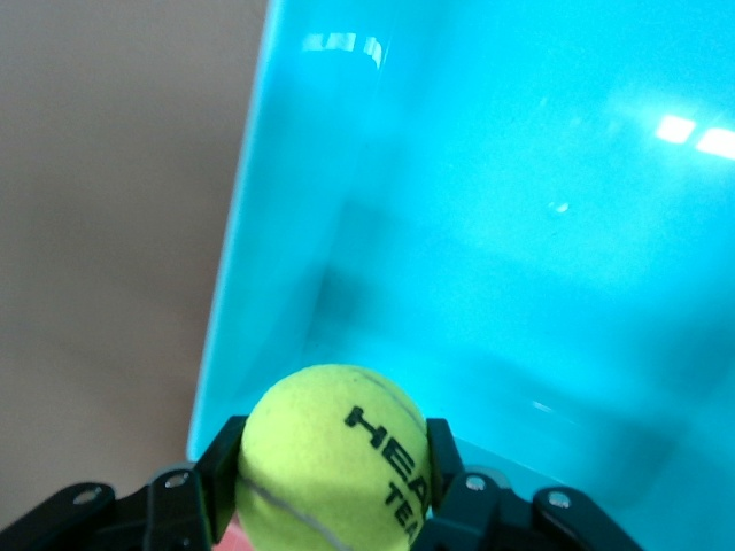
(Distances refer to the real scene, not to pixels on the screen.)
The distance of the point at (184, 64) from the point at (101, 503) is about 0.25 m.
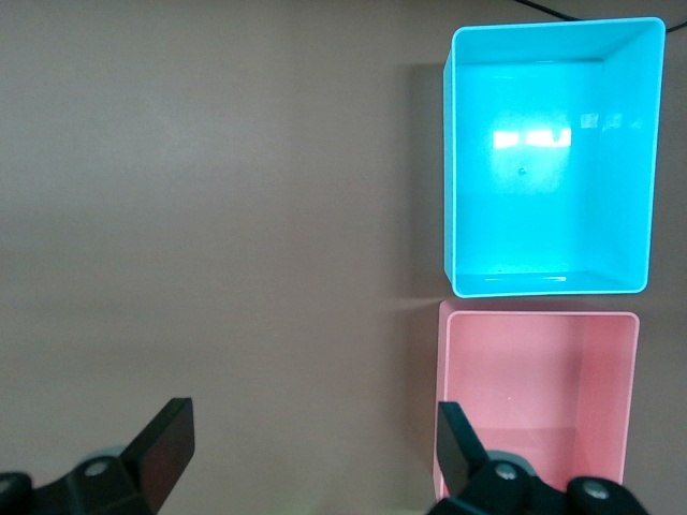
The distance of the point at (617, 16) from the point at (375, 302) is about 0.52 m.
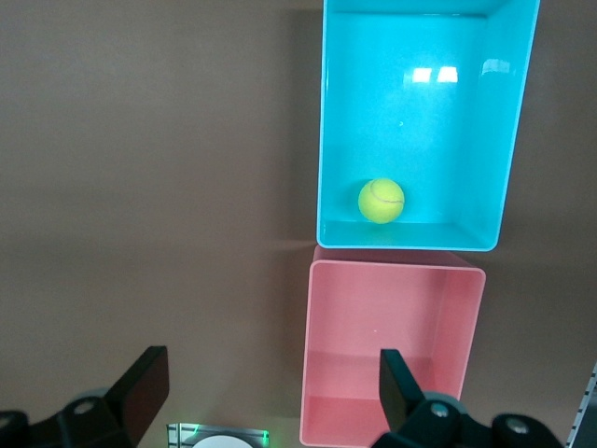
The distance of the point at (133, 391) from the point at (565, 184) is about 0.65 m.
